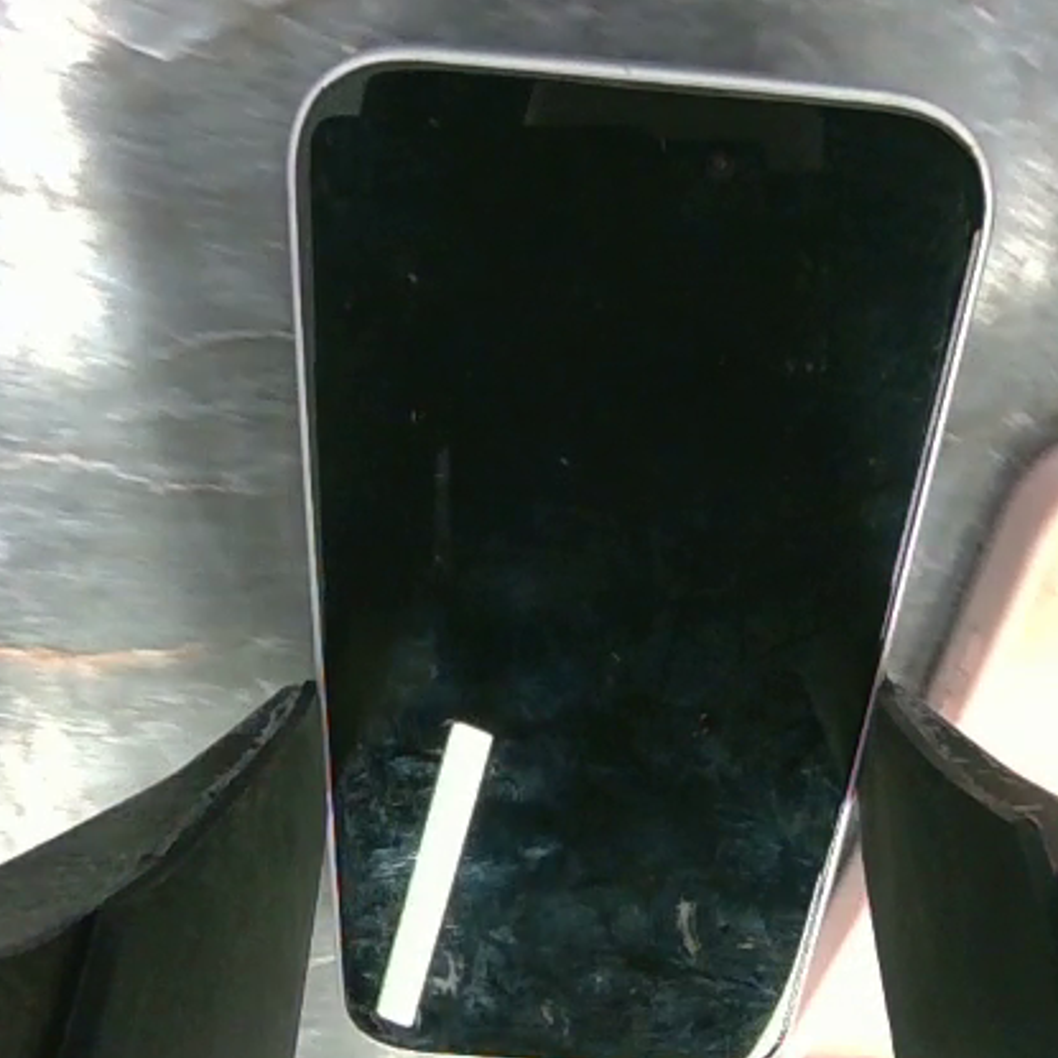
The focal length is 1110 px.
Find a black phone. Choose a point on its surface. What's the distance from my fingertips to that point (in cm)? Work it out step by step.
Where the fingertips would meet: at (601, 706), depth ~ 14.9 cm
Black phone: at (638, 258), depth ~ 11.1 cm
Forward = object depth - fingertip depth = 11.1 - 14.9 = -3.8 cm
Right of the fingertips ~ 0.4 cm
Down from the fingertips ~ -5.0 cm
Distance = sqrt(forward**2 + right**2 + down**2) = sqrt((-3.8)**2 + 0.4**2 + (-5.0)**2) = 6.3 cm
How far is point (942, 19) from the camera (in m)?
0.127
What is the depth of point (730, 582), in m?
0.128
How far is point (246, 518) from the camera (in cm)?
14.2
